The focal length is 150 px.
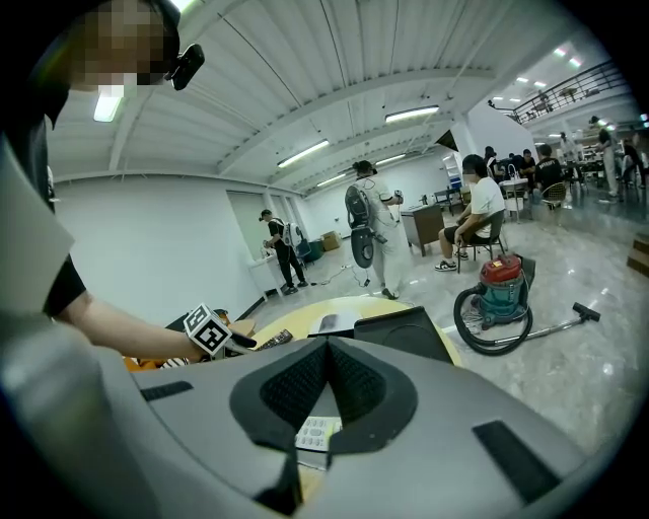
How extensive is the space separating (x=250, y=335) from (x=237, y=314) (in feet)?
5.23

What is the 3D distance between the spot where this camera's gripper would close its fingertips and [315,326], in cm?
35.7

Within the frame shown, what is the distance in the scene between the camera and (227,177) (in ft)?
8.43

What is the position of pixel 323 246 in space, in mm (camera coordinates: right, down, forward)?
(-112, -521, 5466)

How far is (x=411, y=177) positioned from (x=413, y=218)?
12.200 ft

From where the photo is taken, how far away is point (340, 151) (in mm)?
3385

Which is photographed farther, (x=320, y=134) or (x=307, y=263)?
(x=307, y=263)

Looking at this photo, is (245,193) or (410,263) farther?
(245,193)

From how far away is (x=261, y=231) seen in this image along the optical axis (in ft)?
11.85

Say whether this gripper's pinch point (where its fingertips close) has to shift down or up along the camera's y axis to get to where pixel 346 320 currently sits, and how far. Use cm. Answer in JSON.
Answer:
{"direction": "down", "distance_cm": 10.8}

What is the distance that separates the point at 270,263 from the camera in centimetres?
282.4

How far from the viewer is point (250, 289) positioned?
9.091 ft

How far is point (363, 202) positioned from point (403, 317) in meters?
1.37

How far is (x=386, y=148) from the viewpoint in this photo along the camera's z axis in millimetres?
4199

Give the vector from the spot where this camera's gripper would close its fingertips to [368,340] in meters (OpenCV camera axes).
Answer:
(0.080, 0.086, 0.141)

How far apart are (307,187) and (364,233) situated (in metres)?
4.33

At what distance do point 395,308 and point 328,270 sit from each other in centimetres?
303.9

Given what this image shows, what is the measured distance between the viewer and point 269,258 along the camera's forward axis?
279.1cm

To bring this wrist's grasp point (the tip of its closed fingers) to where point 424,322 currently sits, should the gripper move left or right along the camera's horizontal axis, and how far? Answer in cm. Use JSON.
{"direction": "right", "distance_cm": 17.4}

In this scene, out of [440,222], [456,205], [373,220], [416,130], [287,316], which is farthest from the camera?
[456,205]

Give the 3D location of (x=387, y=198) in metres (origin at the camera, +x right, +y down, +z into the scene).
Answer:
(0.624, -0.651, 1.450)

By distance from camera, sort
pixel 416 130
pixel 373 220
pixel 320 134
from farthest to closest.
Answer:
pixel 416 130, pixel 320 134, pixel 373 220

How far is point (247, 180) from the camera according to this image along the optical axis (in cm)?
316.9

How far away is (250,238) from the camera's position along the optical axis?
3220mm

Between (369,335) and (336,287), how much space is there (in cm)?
219.2

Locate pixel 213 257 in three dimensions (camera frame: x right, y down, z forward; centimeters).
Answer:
(-187.6, -5.6, 219.4)

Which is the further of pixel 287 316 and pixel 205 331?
pixel 287 316
